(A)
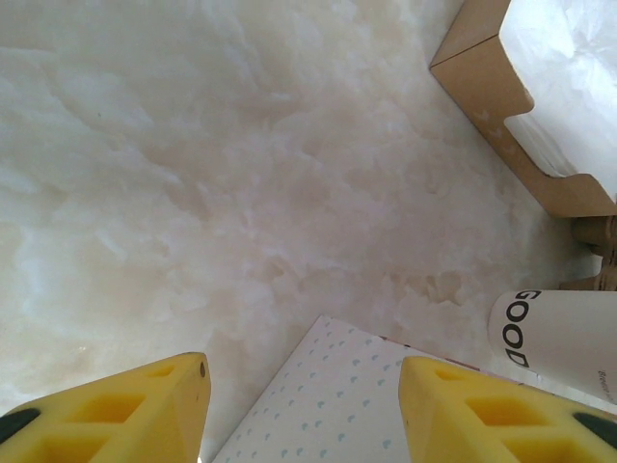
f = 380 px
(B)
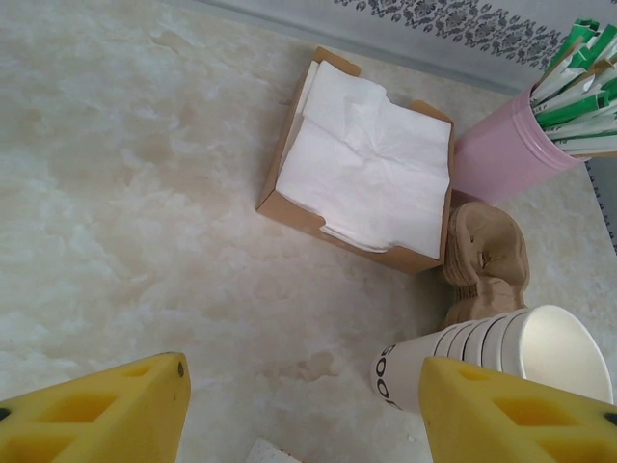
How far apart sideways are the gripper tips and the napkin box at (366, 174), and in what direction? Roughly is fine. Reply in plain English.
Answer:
For the fingers to line up with the napkin box at (366, 174), the hand should shift 0.07 m to the right.
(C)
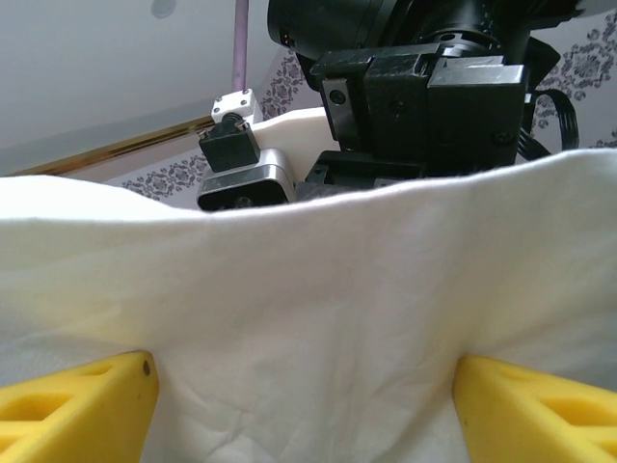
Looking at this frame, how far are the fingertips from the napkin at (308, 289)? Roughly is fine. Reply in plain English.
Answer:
The straight-line distance between the gripper tips and the napkin at (308, 289) is 0.03 m.
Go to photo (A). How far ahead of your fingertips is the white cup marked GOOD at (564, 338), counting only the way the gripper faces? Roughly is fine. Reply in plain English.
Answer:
For the fingertips to be even with the white cup marked GOOD at (564, 338), the arm must advance 0.14 m.
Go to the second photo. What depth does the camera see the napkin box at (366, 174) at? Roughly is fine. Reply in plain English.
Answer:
The napkin box at (366, 174) lies at roughly 0.43 m from the camera.
